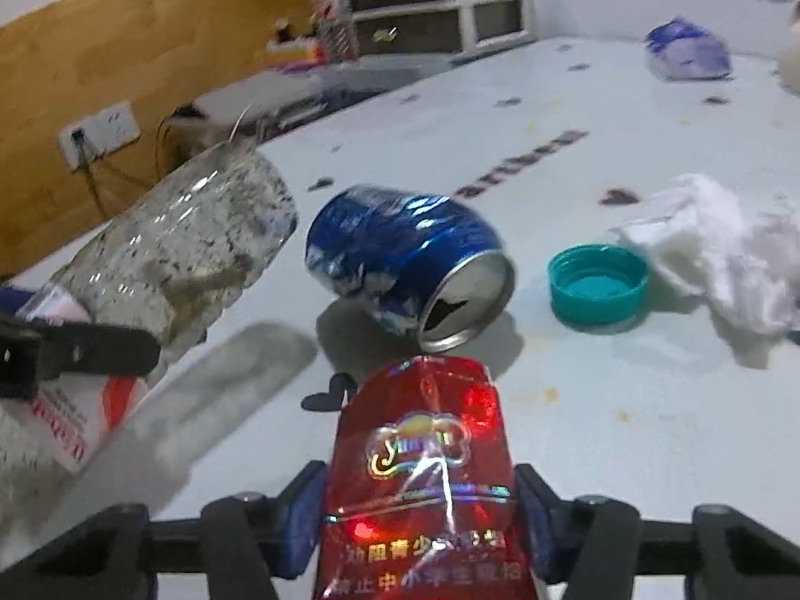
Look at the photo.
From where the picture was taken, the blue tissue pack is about 56 centimetres away.
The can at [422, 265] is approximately 6 centimetres in width.
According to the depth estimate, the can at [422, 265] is 22 centimetres from the camera.
